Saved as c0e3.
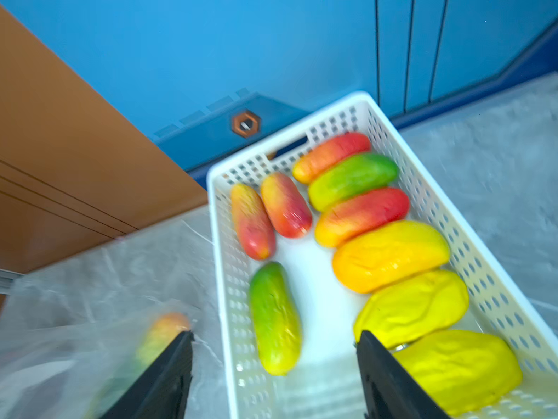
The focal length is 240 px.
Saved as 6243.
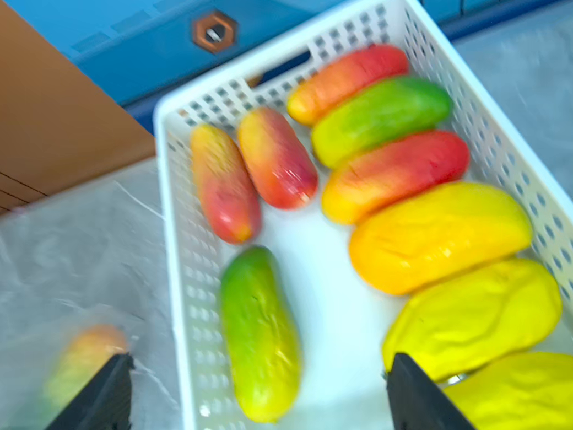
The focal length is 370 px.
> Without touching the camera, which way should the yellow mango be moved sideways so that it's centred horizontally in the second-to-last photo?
Left.
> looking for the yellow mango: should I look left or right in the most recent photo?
Right.
